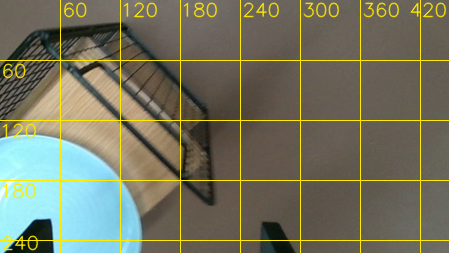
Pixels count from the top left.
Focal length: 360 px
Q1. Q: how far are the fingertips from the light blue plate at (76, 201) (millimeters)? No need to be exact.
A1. 180

